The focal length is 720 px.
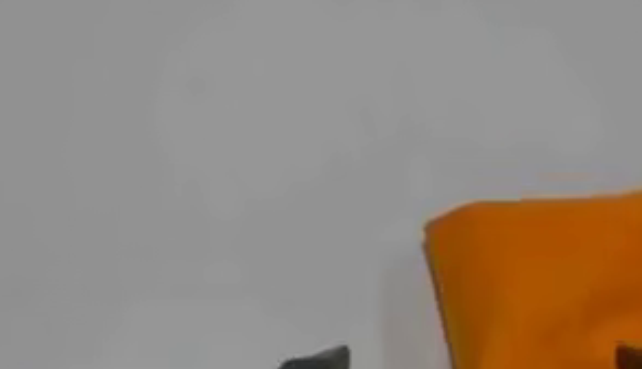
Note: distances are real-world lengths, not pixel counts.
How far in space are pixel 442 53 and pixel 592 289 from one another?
161mm

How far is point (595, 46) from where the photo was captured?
40.2 cm

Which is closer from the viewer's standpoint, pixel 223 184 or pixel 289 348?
pixel 289 348

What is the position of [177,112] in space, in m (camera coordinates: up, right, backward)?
(0.032, -0.062, -0.338)

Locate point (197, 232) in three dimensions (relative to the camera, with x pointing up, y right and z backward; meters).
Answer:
(-0.019, -0.047, -0.295)

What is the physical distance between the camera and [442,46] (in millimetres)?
388

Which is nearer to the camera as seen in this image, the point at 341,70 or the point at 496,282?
the point at 496,282

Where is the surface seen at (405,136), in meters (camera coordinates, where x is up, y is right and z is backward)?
(0.023, 0.040, -0.338)

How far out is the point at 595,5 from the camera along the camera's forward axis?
431mm

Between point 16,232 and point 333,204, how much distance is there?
0.118 m

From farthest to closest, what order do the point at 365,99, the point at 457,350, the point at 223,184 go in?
1. the point at 365,99
2. the point at 223,184
3. the point at 457,350

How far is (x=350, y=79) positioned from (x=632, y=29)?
190mm

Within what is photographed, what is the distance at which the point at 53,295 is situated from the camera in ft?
0.894

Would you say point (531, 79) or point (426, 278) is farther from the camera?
point (531, 79)

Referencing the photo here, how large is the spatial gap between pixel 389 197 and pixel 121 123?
0.394 ft

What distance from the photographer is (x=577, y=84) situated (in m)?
0.377

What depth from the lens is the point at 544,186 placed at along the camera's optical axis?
324mm

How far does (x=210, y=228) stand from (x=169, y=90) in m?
0.083

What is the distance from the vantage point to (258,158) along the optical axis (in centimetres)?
32.3

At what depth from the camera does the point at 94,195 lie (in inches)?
11.93

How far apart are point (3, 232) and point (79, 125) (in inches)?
2.33

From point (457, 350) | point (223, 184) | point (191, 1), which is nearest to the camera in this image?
point (457, 350)

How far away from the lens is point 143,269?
0.282 m
